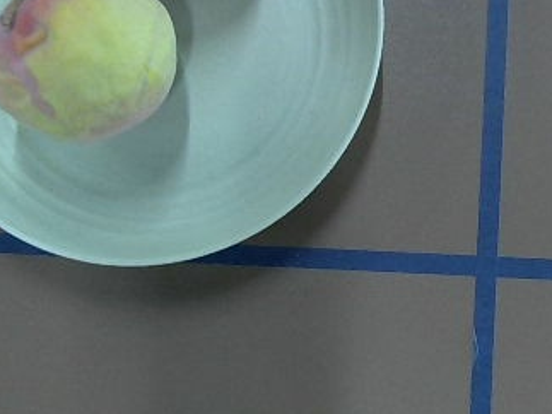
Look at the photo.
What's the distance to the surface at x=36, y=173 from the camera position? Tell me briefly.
Roughly 40.5 cm from the viewpoint.
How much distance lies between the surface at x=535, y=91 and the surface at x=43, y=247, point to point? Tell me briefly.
My estimate is 24.9 cm.
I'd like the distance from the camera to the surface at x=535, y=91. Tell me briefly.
Around 38.6 cm.
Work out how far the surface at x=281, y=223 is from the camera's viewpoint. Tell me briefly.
About 39.6 cm from the camera.
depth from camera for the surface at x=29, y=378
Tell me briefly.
Roughly 40.6 cm from the viewpoint.
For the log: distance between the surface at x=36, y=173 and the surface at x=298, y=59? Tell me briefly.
Estimated: 14.1 cm.
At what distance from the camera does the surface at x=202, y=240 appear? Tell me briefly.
I'd estimate 37.9 cm.
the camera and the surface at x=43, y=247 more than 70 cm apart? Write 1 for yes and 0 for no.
0
